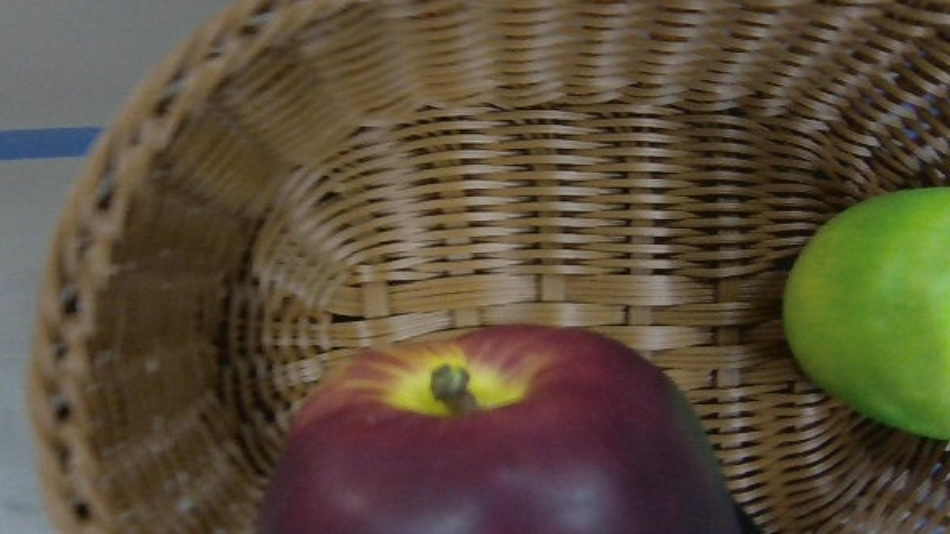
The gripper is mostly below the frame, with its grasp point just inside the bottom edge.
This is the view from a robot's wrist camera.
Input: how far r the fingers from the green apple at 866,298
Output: 0.122 m, roughly.
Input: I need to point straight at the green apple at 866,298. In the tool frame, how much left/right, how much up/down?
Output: It's 0.105 m right and 0.037 m up.
